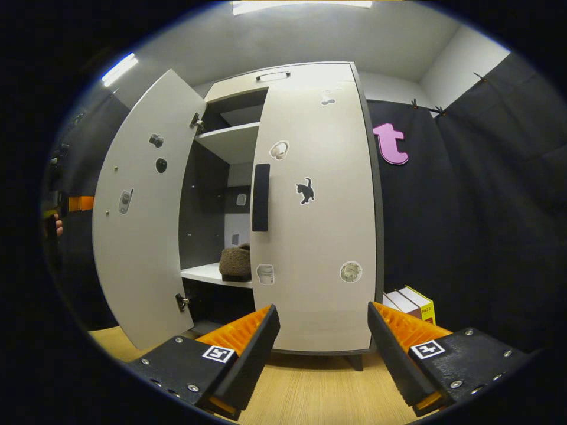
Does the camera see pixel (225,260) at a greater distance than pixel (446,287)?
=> No.
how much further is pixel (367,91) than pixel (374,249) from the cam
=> My estimate is 100.3 centimeters.
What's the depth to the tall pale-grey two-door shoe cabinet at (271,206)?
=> About 38.8 centimeters.
